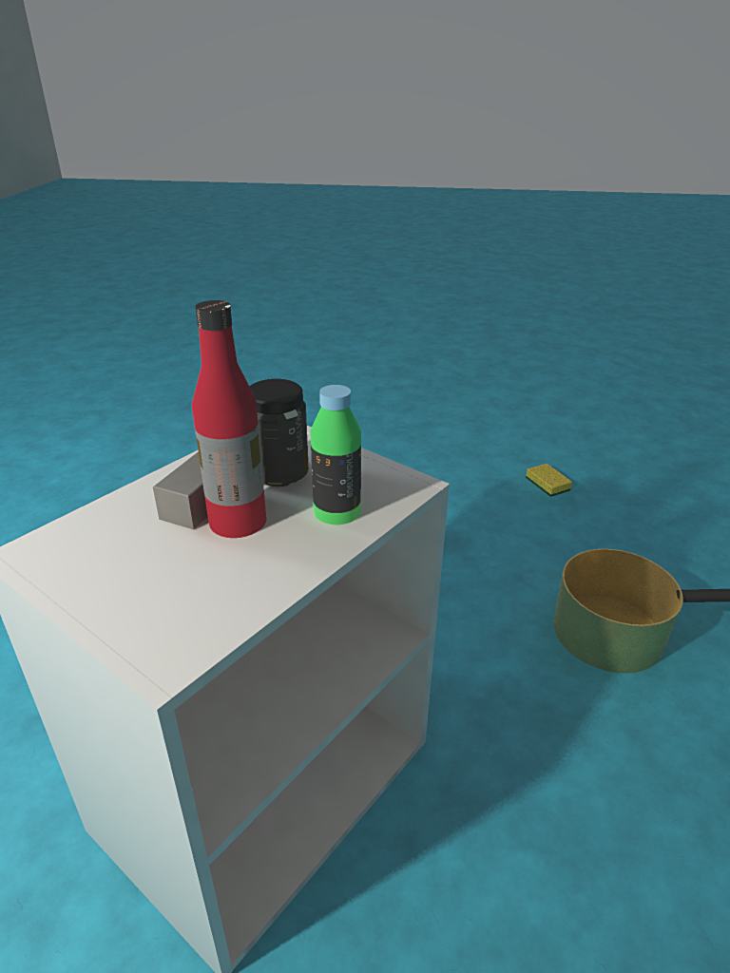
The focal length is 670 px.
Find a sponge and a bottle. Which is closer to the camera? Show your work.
Sponge: pixel (548, 480), depth ≈ 161.2 cm
Bottle: pixel (336, 458), depth ≈ 66.0 cm
Compare the depths: 66.0 < 161.2
Answer: bottle
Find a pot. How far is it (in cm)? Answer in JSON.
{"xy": [620, 600], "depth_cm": 129.7}
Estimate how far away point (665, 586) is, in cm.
120.3
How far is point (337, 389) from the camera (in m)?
0.652
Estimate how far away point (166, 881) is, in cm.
73.1
